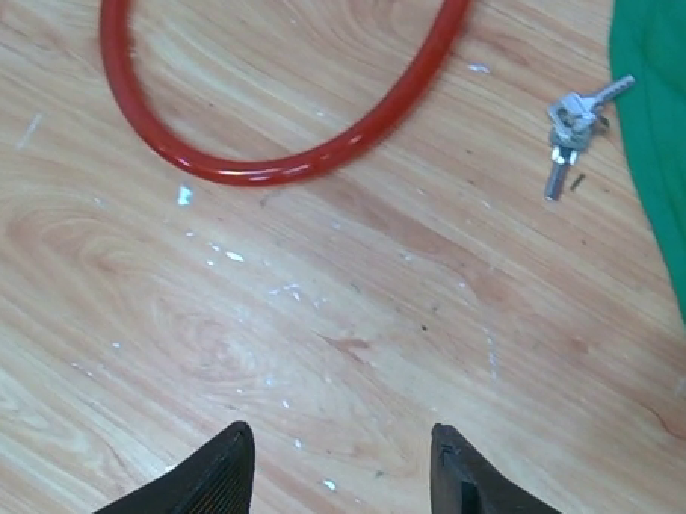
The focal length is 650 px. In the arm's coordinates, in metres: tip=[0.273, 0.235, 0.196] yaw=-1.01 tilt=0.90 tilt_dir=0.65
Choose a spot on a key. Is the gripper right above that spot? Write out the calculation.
Key: at (570, 126)
Going straight down, the gripper lands at: (394, 406)
Error right in the image ≈ 0.084 m
Error up in the image ≈ 0.134 m
Image right, in the arm's axes = (cos(yaw), sin(yaw)) = (cos(-1.01), sin(-1.01)) = (0.532, -0.847)
Image up, in the arm's axes = (-sin(yaw), cos(yaw)) = (0.847, 0.532)
Move = error right × image right + error up × image up = 0.084 × (0.532, -0.847) + 0.134 × (0.847, 0.532) = (0.158, 0.000) m
New position = tip + move = (0.273, 0.235) + (0.158, 0.000) = (0.431, 0.235) m
Length of the move = √(0.158² + 0.000²) = 0.158 m
Lined up (within 0.02 m)? 0.158 ≥ 0.02, so no
